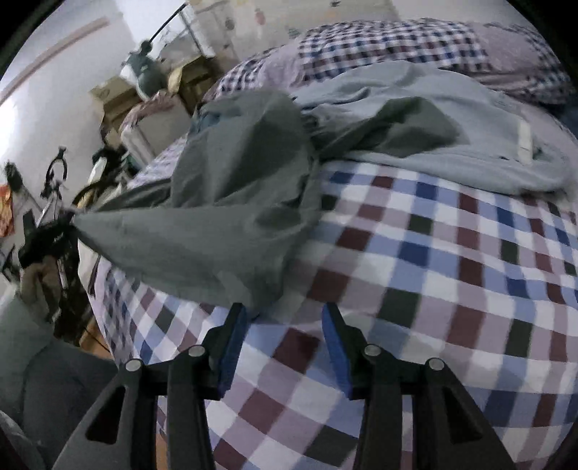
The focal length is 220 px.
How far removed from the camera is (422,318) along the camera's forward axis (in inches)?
4.32

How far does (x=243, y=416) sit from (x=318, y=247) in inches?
5.34

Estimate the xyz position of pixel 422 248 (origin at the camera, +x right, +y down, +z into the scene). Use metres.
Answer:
(0.104, -0.001, 0.146)

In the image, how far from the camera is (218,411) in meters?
0.114

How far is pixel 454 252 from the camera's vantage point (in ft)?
0.442

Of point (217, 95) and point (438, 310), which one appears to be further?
point (217, 95)

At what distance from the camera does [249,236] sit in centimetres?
15.4

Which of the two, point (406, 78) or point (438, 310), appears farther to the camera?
point (406, 78)

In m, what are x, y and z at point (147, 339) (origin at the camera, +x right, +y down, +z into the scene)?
(-0.145, 0.094, 0.187)

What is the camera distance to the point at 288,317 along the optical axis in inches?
5.68

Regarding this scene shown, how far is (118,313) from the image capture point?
0.257 metres

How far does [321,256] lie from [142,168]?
5.301 ft

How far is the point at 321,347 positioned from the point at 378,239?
3.70 inches

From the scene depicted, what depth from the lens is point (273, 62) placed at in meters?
0.613

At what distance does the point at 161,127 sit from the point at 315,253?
1.394 m

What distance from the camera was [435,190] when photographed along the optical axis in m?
0.184

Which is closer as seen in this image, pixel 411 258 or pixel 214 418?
pixel 214 418

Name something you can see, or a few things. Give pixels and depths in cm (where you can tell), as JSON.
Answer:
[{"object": "checked quilt", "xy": [433, 260], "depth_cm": 13.4}, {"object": "grey-green garment", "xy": [231, 203]}]
